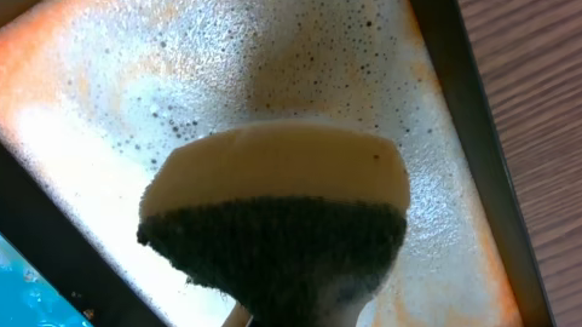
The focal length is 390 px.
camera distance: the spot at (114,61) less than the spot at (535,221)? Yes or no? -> Yes
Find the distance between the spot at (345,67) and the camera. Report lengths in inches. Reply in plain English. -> It's about 6.2 inches away.
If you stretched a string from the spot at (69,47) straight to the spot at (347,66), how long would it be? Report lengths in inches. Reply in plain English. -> 4.3 inches
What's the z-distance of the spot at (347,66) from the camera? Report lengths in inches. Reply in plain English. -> The depth is 6.2 inches.
